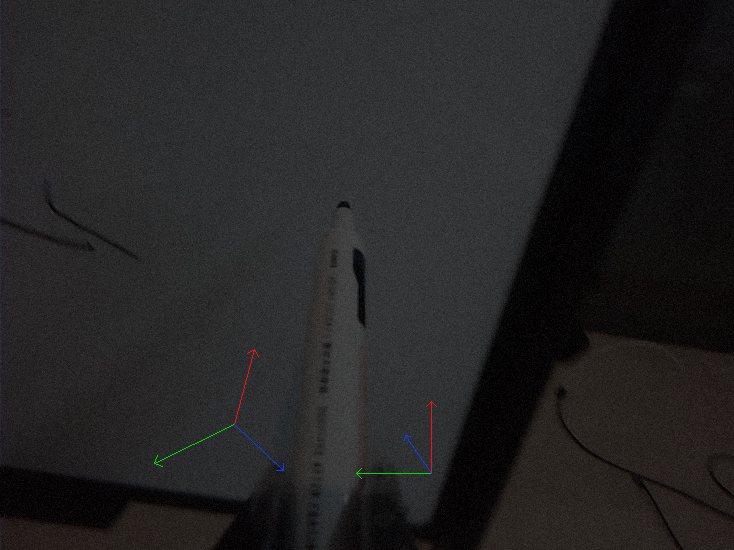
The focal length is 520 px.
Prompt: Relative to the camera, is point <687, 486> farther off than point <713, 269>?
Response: no

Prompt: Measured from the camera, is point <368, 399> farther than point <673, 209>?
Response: no

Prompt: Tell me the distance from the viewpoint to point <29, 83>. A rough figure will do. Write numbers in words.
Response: twenty-six centimetres

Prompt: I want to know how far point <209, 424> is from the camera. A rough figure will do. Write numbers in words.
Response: thirty-six centimetres

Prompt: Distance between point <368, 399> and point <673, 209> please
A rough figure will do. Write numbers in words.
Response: two hundred nine centimetres

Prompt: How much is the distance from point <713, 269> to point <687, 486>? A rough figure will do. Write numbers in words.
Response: one hundred centimetres

